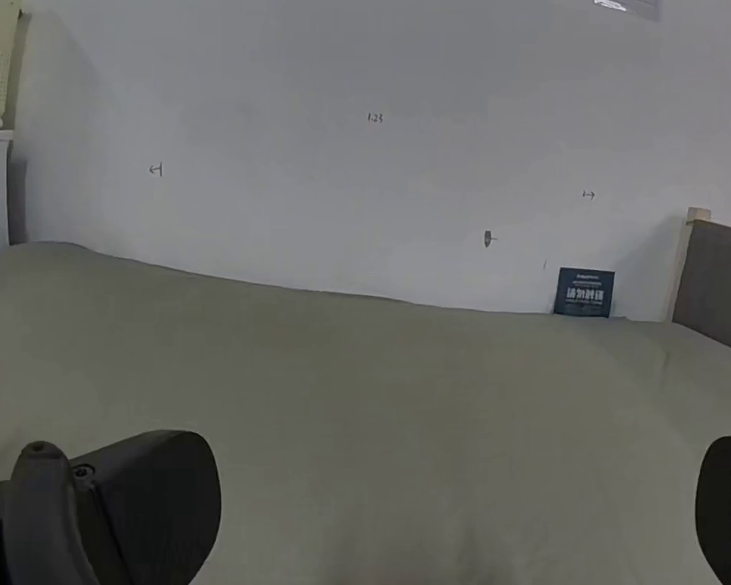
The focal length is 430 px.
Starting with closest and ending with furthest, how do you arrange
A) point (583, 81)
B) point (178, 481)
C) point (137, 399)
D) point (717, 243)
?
point (178, 481) < point (137, 399) < point (717, 243) < point (583, 81)

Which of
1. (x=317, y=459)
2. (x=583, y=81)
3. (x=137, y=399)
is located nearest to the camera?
(x=317, y=459)

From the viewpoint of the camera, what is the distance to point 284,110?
1084mm

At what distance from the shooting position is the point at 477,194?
1.095 meters

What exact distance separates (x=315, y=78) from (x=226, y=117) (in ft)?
0.900

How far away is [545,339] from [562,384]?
24.2 centimetres

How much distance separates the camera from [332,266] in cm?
119.5

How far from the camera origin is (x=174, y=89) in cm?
110.2

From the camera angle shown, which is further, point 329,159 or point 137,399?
point 329,159

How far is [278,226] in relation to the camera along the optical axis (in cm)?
118.1

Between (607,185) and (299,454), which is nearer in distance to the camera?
(299,454)

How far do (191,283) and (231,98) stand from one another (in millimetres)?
510

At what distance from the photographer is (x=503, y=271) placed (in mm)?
1148

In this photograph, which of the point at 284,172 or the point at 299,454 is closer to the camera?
the point at 299,454

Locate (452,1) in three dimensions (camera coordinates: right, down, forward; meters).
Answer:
(0.200, -0.763, 0.942)

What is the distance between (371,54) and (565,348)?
0.879 meters

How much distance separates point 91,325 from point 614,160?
52.85 inches

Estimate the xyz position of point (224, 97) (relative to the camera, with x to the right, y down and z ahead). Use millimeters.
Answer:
(-417, -520, 1092)

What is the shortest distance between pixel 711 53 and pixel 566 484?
4.313 ft

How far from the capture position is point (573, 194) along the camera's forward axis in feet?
3.486

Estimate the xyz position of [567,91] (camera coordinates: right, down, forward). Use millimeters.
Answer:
(531, -541, 978)

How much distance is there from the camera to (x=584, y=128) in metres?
1.003

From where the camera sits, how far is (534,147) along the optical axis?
103.8 cm
